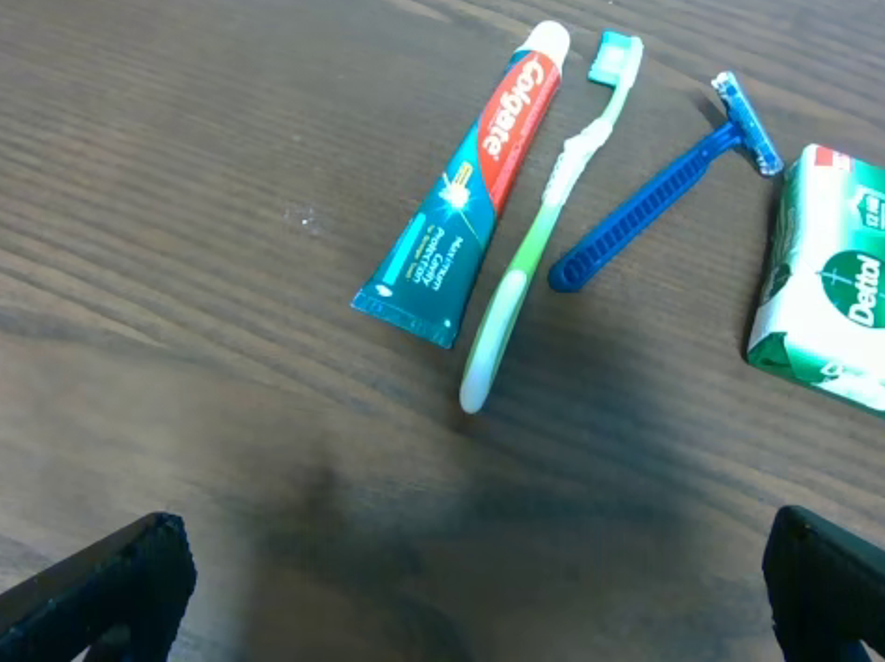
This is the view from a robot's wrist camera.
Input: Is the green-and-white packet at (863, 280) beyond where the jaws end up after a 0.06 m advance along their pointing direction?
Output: Yes.
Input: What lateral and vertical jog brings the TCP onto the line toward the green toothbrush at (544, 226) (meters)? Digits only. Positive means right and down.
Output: (+0.029, -0.009)
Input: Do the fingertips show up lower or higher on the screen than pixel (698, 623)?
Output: Higher.
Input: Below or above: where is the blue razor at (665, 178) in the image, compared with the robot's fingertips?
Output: Above.
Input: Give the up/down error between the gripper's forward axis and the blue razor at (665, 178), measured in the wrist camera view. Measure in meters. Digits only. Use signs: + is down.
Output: -0.022
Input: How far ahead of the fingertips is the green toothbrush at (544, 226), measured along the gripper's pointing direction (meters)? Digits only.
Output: 0.140
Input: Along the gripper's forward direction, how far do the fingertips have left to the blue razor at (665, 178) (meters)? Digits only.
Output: 0.159
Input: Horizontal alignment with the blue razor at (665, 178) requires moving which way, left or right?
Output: right
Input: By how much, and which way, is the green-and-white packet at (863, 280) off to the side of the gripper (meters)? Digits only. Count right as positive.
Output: +0.126
